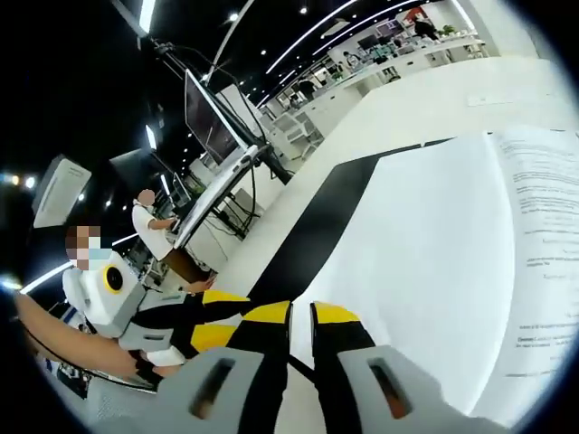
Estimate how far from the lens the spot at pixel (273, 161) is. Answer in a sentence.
The distance between the camera and the spot at pixel (273, 161) comes out to 22 inches.
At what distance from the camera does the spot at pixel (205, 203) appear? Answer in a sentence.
Seen from the camera, the spot at pixel (205, 203) lies at a depth of 14 inches.
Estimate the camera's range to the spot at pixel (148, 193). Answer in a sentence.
The spot at pixel (148, 193) is at a depth of 67 inches.
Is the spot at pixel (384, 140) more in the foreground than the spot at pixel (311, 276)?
no
